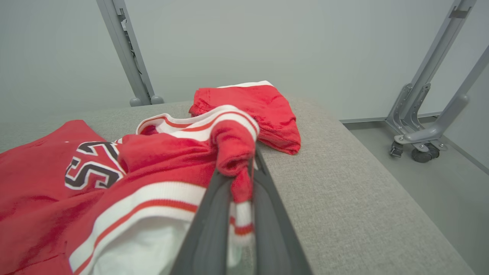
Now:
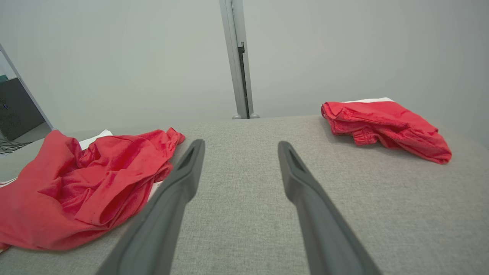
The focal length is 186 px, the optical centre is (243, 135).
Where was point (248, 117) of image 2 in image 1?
[149, 100]
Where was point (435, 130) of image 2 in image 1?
[292, 118]
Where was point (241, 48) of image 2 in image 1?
[121, 16]
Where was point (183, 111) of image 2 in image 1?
[62, 96]
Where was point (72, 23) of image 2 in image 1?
out of view
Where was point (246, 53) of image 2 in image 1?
[129, 23]
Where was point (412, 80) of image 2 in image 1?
[308, 58]
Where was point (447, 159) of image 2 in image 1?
[296, 150]
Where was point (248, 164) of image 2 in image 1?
hidden
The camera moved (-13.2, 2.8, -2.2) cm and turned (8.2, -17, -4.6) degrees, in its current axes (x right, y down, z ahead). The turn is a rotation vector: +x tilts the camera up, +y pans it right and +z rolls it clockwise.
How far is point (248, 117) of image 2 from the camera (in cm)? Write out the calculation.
In image 1: (149, 100)
Lens distortion: small
With the camera's turn undone = (149, 100) rotated by (-8.2, 17, 4.6) degrees = (214, 125)
Parallax in x = 214 - 248 = -34 px
Pixels from centre = 214 - 243 = -29 px
Depth = (focal length * move right - pixels from centre * move ahead) / parallax = (186 * (-13.2) - (-29) * (-2.2)) / (-34) = (-2455.2 - 63.8) / (-34) = -2519 / (-34) = 74.1 cm
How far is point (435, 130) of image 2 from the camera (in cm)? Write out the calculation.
In image 1: (292, 118)
Lens distortion: too large to triangulate
Estimated depth: about 25.6 cm
